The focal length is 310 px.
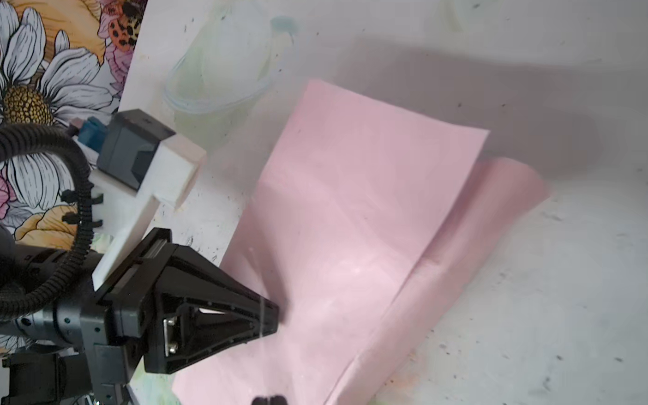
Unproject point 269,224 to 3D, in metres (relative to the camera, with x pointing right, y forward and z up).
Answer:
(-0.041, 0.221, -0.016)

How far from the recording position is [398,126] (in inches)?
7.43

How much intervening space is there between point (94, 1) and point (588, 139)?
2.475 feet

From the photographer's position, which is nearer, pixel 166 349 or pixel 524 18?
pixel 166 349

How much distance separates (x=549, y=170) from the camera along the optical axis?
0.216 meters

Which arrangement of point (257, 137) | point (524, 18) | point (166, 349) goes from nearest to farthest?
point (166, 349)
point (524, 18)
point (257, 137)

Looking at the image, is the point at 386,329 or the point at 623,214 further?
the point at 623,214

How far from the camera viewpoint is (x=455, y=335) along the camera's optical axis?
220 millimetres

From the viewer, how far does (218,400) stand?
208 millimetres

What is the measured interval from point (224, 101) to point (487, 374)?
0.376 m

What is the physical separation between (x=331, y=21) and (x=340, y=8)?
13 mm

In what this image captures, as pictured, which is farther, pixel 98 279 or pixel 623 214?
pixel 623 214

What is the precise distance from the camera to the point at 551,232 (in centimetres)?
20.9

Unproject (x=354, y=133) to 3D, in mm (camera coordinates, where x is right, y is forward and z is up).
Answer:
(16, 200, 38)

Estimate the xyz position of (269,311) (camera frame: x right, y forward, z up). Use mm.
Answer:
(-36, 192, -67)

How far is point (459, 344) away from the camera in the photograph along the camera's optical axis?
21.8 cm

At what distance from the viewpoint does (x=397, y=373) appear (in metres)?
0.232

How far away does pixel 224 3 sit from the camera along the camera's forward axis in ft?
1.428

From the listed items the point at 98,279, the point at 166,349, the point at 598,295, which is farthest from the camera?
the point at 598,295

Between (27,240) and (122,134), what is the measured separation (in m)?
0.686

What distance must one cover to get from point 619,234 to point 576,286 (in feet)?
0.104

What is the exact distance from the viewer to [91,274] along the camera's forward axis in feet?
0.533

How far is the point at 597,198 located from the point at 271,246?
0.190 m
